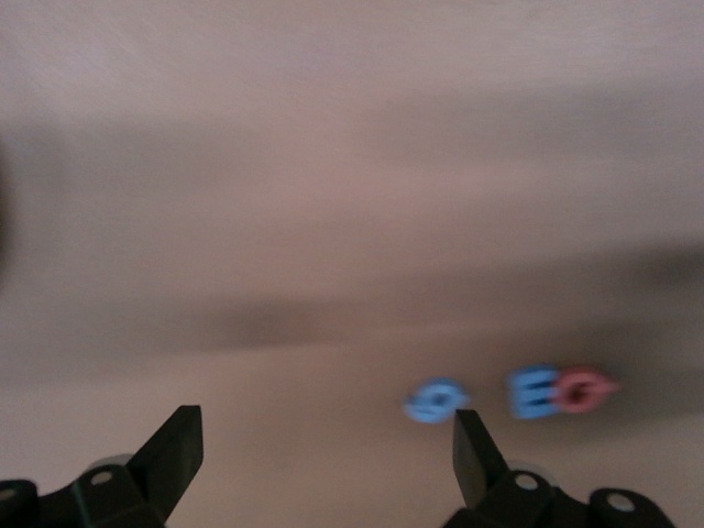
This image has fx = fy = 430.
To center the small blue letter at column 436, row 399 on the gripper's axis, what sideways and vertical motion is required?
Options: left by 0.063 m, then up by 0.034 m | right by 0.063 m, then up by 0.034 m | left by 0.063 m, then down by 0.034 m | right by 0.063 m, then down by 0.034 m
right by 0.063 m, then down by 0.034 m
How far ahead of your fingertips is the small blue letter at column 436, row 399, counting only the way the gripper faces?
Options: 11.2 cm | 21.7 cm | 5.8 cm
11.2 cm
